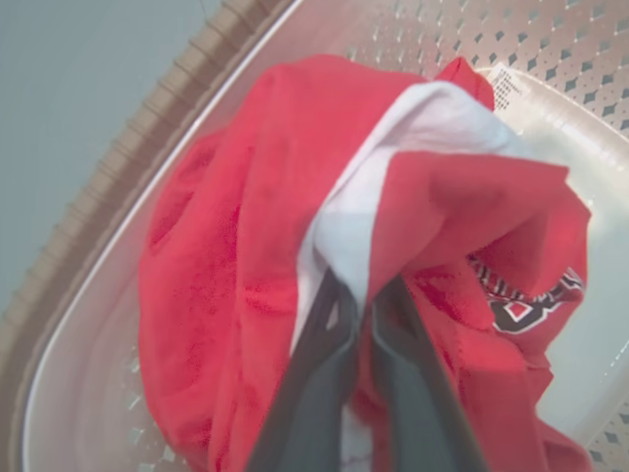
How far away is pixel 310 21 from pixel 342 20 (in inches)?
0.66

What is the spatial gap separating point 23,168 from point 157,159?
21.8 centimetres

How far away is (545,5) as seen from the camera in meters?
0.160

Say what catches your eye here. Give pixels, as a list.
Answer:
- clothing (220,239)

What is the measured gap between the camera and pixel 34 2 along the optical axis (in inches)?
13.02

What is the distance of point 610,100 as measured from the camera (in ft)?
0.573

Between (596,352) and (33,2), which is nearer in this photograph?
(596,352)

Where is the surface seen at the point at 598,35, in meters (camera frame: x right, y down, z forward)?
(0.111, -0.080, 0.156)

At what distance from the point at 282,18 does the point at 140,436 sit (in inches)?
7.36

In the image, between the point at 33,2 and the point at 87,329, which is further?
the point at 33,2

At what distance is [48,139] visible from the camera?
31.6 centimetres

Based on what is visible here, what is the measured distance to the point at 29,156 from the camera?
0.317 m

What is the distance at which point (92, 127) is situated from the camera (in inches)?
12.29

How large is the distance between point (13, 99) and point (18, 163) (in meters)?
0.047

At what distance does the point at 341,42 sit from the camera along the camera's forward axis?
0.178 meters

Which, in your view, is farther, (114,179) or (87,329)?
(87,329)

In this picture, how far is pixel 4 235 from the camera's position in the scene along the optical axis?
0.312m

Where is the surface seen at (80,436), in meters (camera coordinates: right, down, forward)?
(-0.092, 0.079, 0.180)
